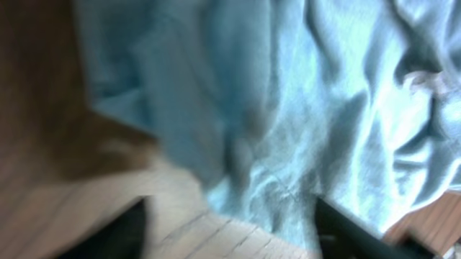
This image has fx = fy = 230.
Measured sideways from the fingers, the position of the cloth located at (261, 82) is 0.016m right.
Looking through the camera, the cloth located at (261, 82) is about 0.117m away.
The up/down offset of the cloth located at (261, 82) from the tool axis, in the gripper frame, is 0.044m up.
